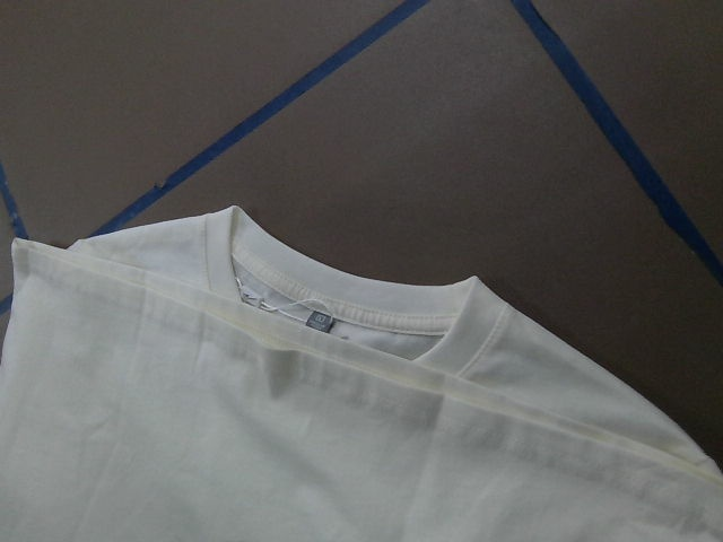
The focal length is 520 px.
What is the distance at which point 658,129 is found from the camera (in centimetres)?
27.0

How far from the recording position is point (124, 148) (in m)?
0.389

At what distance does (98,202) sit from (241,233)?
0.129 meters

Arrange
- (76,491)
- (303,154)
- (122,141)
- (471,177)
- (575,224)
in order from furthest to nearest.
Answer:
(122,141) → (76,491) → (303,154) → (471,177) → (575,224)

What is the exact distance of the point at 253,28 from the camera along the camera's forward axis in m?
0.361

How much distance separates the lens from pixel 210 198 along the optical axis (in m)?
0.358

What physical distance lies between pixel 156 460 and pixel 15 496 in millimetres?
127

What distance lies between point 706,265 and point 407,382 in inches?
6.38

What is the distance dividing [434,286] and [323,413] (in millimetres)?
100

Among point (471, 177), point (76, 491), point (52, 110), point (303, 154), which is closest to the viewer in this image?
point (471, 177)

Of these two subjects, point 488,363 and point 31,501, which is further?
point 31,501

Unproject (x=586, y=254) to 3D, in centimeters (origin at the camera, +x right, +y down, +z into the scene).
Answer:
(11.8, -0.8, 27.4)

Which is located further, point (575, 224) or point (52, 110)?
point (52, 110)

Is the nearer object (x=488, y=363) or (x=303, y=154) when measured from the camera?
(x=488, y=363)

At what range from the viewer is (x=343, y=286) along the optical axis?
317 millimetres

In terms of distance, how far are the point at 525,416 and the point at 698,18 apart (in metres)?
0.225

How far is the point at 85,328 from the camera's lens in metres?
0.375

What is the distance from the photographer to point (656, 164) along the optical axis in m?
0.268

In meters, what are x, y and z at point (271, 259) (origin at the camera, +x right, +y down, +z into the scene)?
(-0.058, -0.007, 0.335)

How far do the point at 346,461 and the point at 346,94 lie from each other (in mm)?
224

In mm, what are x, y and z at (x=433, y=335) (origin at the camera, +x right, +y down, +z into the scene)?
(39, 37, 293)

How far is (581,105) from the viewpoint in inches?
11.15

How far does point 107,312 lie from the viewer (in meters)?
0.369
